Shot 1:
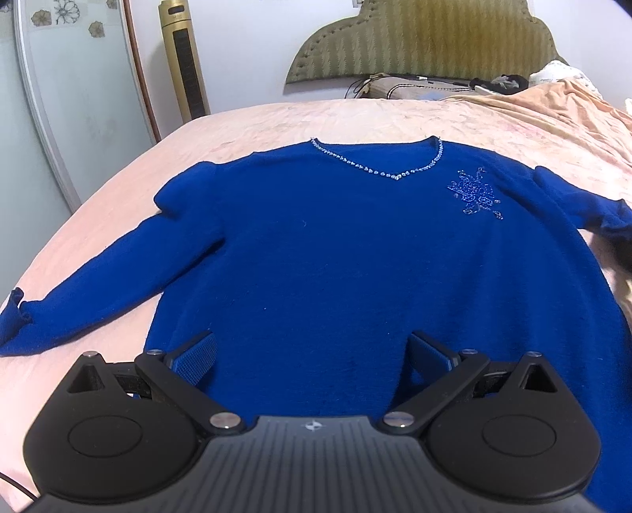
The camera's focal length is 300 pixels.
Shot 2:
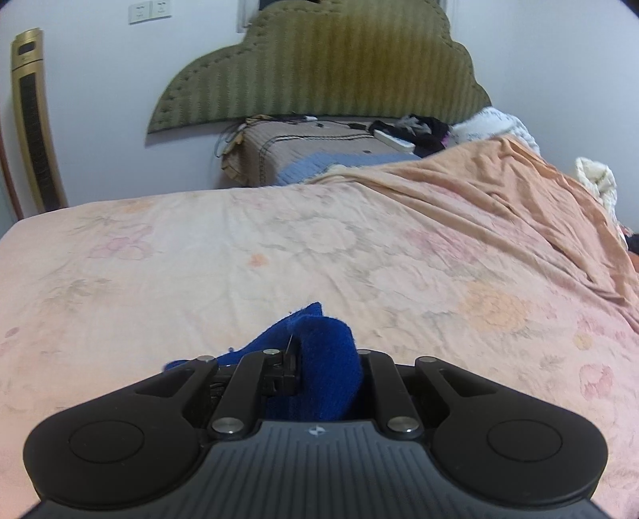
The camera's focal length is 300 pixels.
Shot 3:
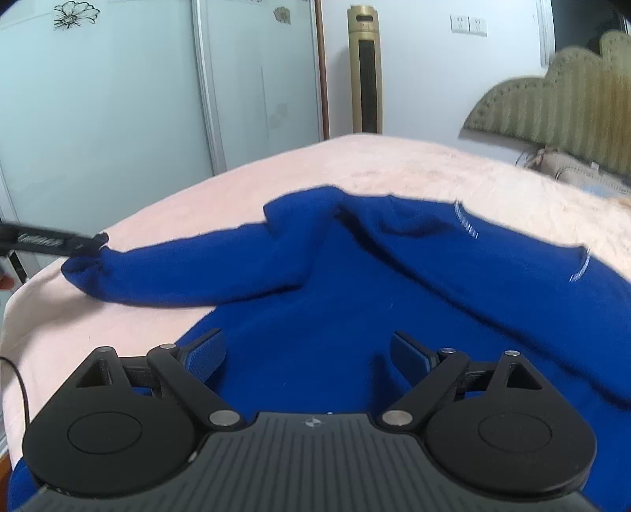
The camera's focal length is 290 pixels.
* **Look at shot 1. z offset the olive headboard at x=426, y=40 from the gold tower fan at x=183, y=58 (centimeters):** 19
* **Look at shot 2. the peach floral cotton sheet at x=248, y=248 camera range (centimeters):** 38
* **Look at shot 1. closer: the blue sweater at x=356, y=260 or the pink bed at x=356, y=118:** blue sweater
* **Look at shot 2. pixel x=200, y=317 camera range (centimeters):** 28
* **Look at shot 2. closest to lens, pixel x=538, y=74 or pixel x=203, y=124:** pixel x=203, y=124
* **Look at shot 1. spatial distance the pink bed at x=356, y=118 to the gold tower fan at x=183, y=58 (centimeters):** 91
